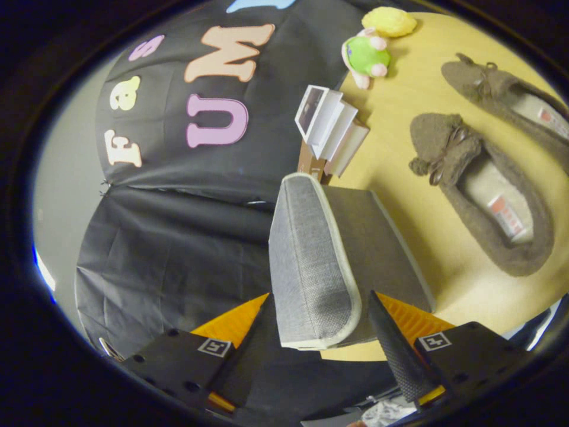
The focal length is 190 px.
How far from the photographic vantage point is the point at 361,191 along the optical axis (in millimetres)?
332

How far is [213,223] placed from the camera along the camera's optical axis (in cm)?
102.5

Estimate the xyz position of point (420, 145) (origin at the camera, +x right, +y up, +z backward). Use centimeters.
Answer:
(14.9, 9.3, -16.8)

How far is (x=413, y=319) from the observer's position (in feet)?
0.25

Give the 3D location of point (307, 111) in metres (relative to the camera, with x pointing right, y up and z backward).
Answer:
(0.052, 0.345, -0.501)

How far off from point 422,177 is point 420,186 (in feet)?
0.05

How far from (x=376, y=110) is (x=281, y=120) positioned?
572mm

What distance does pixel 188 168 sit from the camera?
1.01m

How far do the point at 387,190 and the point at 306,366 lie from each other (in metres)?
0.77

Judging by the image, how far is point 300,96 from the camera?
0.72m

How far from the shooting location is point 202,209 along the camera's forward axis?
3.462 feet

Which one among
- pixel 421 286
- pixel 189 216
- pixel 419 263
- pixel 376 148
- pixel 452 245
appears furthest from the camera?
pixel 189 216

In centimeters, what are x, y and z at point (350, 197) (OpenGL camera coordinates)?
(10.7, 3.0, -30.4)

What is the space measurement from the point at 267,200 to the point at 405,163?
0.98 meters

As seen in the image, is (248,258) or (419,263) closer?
(419,263)

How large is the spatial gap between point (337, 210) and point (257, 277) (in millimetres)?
708

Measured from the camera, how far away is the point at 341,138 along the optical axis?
0.42 metres

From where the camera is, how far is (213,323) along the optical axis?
9.6 cm

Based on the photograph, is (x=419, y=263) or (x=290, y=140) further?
(x=290, y=140)

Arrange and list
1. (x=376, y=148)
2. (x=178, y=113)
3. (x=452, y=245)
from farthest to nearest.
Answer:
1. (x=178, y=113)
2. (x=376, y=148)
3. (x=452, y=245)

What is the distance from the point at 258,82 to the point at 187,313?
3.744 feet

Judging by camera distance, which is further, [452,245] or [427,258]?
[427,258]

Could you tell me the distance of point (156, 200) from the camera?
1.01 m
